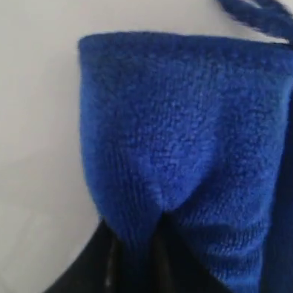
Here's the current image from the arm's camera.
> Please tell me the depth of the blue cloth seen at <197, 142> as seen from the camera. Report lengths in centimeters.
around 11.4 centimeters
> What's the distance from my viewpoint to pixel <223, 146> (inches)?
around 4.7 inches
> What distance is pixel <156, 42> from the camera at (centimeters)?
around 10.4 centimeters
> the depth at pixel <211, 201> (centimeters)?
around 12.0 centimeters
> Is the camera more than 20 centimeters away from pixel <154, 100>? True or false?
false
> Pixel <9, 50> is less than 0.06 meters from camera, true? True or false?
false
